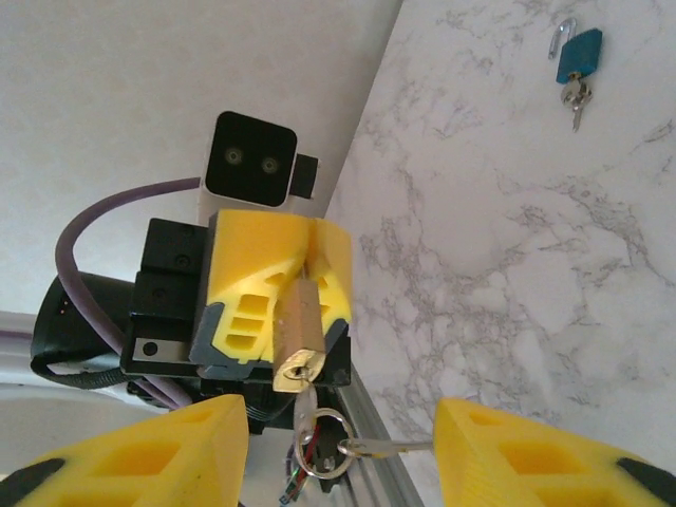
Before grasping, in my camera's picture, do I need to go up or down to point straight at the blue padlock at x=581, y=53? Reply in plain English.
Needs to go up.
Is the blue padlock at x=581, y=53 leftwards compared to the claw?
no
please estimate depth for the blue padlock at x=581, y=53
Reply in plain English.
25cm or so.
